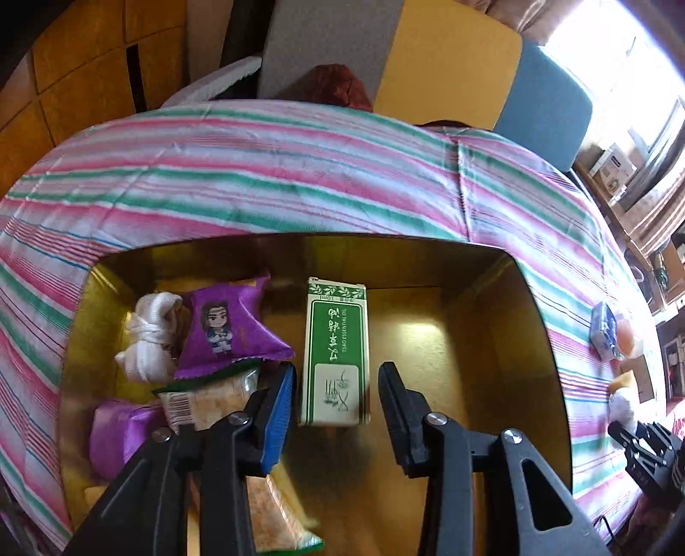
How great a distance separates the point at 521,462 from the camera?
0.051 m

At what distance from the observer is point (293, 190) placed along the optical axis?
217mm

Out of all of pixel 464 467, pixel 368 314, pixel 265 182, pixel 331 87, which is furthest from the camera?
pixel 331 87

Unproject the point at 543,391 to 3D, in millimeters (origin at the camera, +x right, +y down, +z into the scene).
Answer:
(129, 58, 120)

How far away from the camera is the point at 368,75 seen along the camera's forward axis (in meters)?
0.557

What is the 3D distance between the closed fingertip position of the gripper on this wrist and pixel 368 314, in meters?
0.053

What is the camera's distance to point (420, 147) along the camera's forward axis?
0.286m

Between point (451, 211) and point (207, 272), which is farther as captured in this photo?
point (451, 211)

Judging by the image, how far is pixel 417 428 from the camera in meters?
0.074

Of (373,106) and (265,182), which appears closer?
(265,182)

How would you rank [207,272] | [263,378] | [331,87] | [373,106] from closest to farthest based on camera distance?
[263,378] → [207,272] → [331,87] → [373,106]

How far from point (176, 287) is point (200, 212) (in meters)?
0.081

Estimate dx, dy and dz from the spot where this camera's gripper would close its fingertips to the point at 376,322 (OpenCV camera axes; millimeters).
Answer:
(26, -19, 41)

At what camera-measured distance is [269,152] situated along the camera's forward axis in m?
0.239

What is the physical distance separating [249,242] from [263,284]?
2.4 centimetres

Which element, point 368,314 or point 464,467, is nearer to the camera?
point 464,467

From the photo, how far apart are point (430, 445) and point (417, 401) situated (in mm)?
20

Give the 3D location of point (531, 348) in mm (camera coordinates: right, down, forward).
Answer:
(126, 32, 134)

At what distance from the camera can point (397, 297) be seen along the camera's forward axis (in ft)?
0.596

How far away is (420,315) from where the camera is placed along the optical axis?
0.179m

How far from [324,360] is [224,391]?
0.155 feet

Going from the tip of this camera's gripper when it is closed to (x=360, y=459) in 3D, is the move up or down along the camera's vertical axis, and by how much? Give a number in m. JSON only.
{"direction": "down", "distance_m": 0.058}

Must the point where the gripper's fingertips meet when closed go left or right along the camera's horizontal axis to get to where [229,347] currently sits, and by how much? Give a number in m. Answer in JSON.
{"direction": "left", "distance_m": 0.048}

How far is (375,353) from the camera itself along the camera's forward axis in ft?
0.534

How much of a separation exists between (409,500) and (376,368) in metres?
0.090

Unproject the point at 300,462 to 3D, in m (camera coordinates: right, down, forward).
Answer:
(-0.020, 0.092, 0.126)
